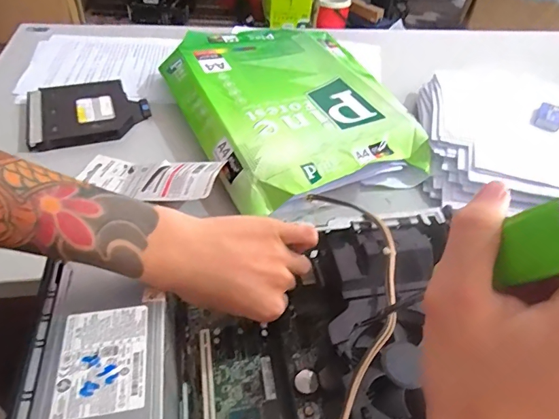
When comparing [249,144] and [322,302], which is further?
[249,144]

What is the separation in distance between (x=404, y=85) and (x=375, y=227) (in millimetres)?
442

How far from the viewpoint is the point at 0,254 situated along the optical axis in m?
0.492

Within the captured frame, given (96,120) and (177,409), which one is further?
(96,120)

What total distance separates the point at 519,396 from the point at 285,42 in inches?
25.12

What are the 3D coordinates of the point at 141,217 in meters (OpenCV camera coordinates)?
(-0.091, 0.005, 0.285)

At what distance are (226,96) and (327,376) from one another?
1.203ft

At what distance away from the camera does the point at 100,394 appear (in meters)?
0.256

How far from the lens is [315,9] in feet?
7.833

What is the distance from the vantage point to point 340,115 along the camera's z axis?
53.6 centimetres

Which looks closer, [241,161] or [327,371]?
[327,371]

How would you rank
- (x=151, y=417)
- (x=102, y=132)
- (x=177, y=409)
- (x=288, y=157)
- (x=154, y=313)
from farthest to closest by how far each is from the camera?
(x=102, y=132) → (x=288, y=157) → (x=177, y=409) → (x=154, y=313) → (x=151, y=417)

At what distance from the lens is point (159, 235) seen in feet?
0.935

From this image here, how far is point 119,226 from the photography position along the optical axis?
275 mm

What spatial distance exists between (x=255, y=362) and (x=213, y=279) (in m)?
0.108

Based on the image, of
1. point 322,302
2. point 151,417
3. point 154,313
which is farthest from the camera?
point 322,302

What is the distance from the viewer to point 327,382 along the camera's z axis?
13.70 inches

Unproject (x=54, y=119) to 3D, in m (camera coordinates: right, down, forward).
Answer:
(-0.300, -0.120, 0.573)

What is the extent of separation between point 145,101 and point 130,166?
14.9 centimetres

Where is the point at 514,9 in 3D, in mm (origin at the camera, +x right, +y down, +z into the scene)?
(1331, -1130, 2374)

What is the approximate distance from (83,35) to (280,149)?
54.9 centimetres

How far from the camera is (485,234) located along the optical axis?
0.169 metres

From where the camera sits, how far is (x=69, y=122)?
1.867 ft
